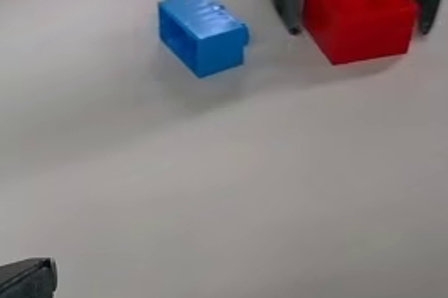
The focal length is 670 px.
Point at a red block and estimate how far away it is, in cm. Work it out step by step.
Location: (359, 15)
Edge pixels: (303, 20), (418, 6)
Size in the image = √((418 − 303)² + (20 − 6)²) = 116 px
Actual size ≈ 4.3 cm
Depth = focal length × actual size ÷ size in the image = 670 × 4.3 ÷ 116 = 24.8 cm
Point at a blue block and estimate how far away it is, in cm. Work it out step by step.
Location: (202, 32)
Edge pixels: (178, 56), (224, 10)
Size in the image = √((224 − 178)² + (56 − 10)²) = 65 px
Actual size ≈ 2.4 cm
Depth = focal length × actual size ÷ size in the image = 670 × 2.4 ÷ 65 = 24.7 cm
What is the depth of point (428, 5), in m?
0.256
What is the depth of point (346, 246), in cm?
18.7
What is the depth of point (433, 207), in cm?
19.7
